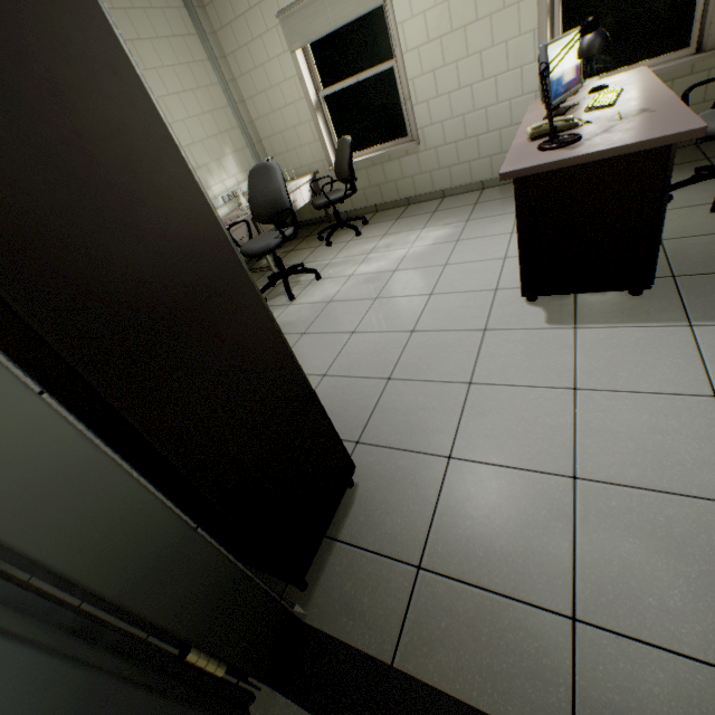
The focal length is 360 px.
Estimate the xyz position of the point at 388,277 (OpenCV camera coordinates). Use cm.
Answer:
(29, -76, 341)

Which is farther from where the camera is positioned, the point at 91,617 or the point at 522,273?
the point at 522,273

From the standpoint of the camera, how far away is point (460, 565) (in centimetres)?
131

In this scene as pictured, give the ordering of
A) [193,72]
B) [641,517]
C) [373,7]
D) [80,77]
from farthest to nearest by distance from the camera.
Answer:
1. [193,72]
2. [373,7]
3. [641,517]
4. [80,77]

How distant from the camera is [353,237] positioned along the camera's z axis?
471cm

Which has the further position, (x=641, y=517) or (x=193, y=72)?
(x=193, y=72)

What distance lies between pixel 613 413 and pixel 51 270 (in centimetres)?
198

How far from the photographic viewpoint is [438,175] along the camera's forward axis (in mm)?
4641

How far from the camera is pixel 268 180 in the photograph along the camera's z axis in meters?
3.60

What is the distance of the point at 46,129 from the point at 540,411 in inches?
75.5

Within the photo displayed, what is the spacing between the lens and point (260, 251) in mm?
3510

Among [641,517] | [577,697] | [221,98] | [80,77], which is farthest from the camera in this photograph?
[221,98]

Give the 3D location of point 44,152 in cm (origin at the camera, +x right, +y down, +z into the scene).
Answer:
(-59, -38, 67)

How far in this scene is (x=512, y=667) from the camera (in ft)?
3.47

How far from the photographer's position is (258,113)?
5.05 m

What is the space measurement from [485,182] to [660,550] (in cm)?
437

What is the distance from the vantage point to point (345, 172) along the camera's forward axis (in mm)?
4340

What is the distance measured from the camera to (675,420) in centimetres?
147

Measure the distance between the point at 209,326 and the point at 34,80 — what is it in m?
0.57

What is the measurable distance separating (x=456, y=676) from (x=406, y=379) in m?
1.39

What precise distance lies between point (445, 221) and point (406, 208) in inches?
42.5

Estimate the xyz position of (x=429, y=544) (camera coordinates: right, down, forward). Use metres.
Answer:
(0.28, 0.73, 1.40)

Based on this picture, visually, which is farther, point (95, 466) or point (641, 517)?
point (641, 517)
